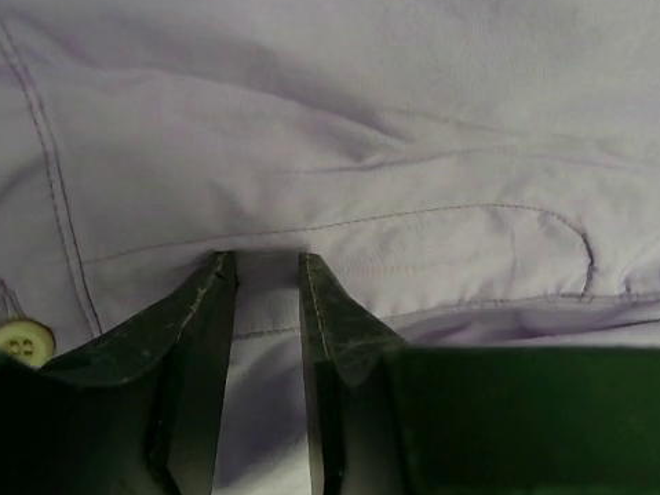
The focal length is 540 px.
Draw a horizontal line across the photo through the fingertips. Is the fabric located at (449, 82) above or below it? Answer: above
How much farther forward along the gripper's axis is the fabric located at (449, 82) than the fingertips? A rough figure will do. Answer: 3 centimeters
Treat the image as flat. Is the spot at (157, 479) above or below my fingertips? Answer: below
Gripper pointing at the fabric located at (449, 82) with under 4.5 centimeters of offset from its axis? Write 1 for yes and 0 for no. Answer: 0
